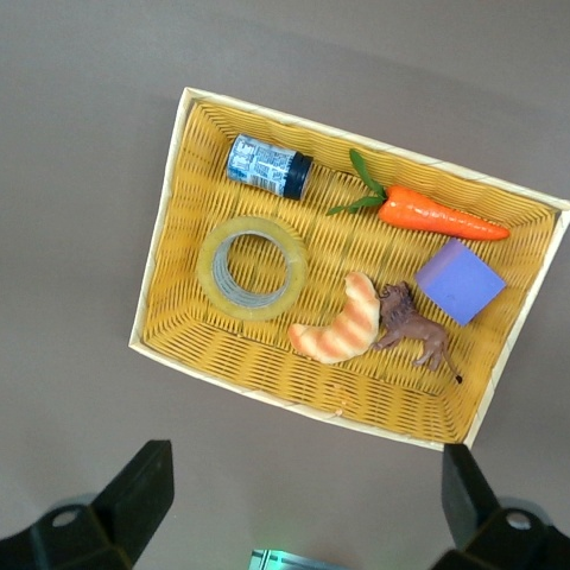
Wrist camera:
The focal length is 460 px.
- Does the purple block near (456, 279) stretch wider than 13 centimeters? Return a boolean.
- false
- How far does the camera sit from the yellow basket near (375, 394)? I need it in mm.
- ~533 millimeters
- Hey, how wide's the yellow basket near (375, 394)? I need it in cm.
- ~38.4 centimeters
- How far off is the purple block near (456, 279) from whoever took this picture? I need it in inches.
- ~18.0 inches
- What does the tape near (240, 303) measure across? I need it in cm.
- ~11.2 centimeters
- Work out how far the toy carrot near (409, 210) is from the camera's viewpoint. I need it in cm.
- ~47.0 centimeters
